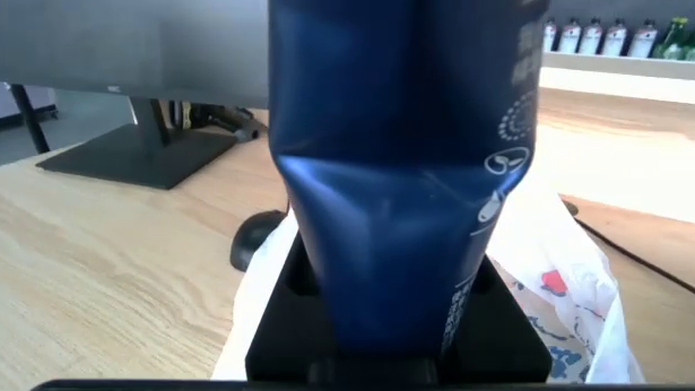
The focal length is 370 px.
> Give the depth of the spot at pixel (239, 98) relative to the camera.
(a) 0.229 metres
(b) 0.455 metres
(b) 0.455 metres
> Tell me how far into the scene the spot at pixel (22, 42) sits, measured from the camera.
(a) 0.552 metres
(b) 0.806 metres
(a) 0.552 metres
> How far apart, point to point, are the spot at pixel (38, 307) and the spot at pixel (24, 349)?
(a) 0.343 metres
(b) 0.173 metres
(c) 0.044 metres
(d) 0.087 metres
(c) 0.044 metres
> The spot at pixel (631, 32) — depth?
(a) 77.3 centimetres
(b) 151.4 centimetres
(b) 151.4 centimetres
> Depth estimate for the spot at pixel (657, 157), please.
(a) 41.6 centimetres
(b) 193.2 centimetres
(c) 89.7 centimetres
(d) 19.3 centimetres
(a) 41.6 centimetres
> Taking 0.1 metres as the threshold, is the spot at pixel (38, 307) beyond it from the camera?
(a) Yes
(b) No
(a) Yes
